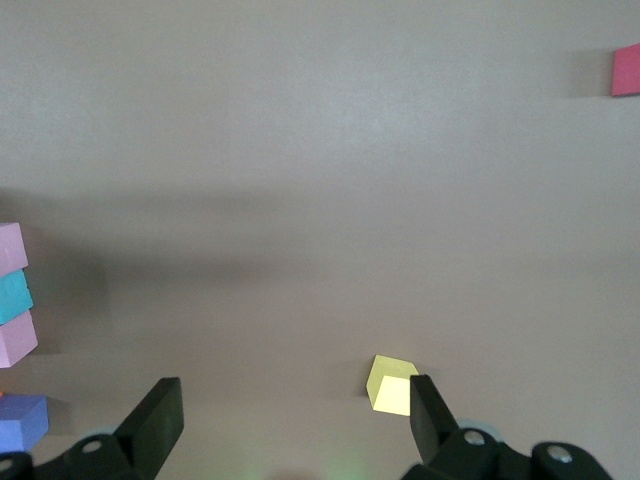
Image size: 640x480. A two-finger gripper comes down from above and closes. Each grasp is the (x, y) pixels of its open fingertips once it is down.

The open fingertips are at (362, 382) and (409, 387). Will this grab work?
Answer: Yes

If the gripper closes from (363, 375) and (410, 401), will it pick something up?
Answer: Yes

